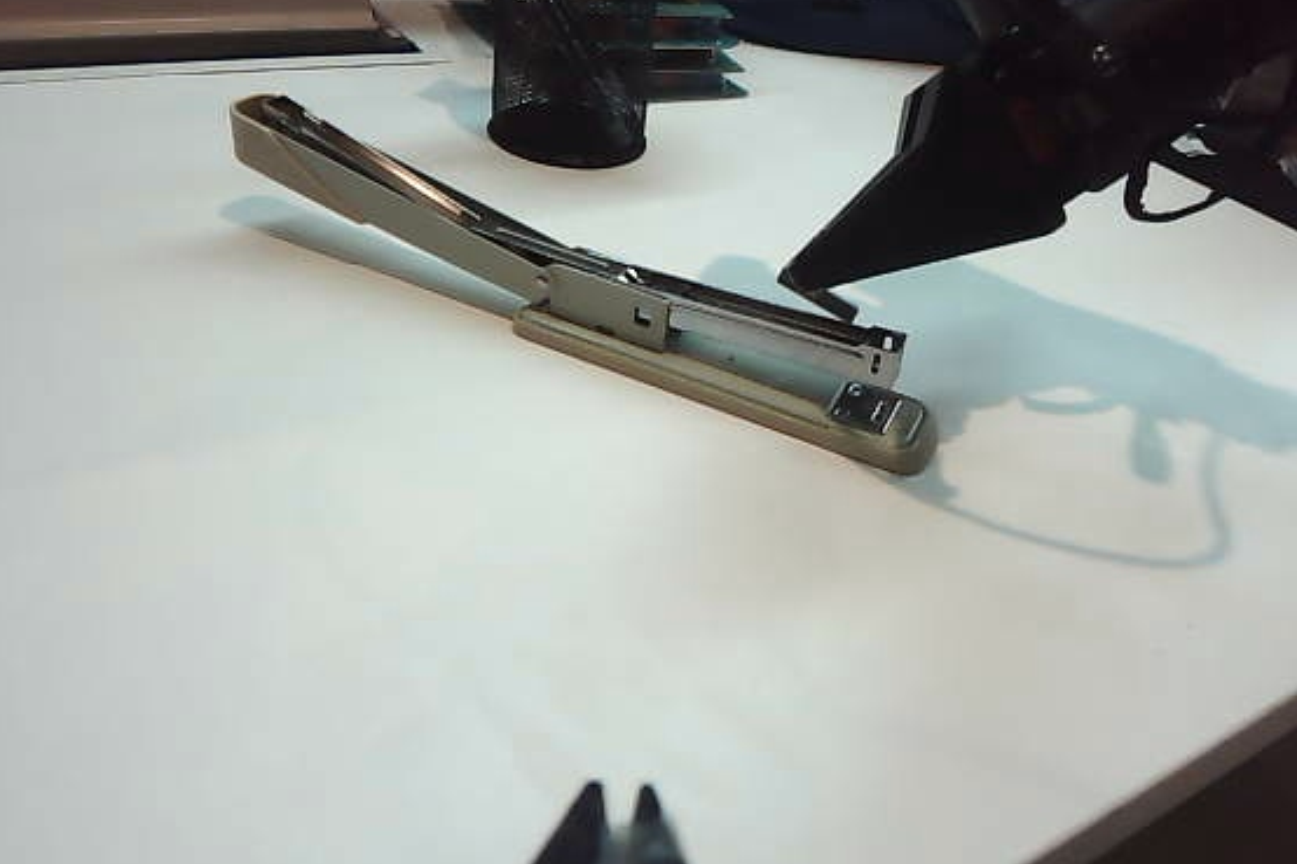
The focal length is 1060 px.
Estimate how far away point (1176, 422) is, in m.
0.415
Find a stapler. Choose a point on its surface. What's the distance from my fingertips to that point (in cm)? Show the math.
Where the fingertips would meet: pixel (616, 824), depth ≈ 9.5 cm
Stapler: pixel (801, 373), depth ≈ 39.1 cm
Ahead = object depth - fingertip depth = 39.1 - 9.5 = 29.6 cm
Right of the fingertips ≈ 3.9 cm
Down from the fingertips ≈ -4.7 cm
Total distance = sqrt(ahead^2 + right^2 + down^2) = sqrt(29.6^2 + 3.9^2 + (-4.7)^2) = 30.2 cm
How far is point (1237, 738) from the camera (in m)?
0.287
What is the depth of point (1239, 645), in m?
0.315
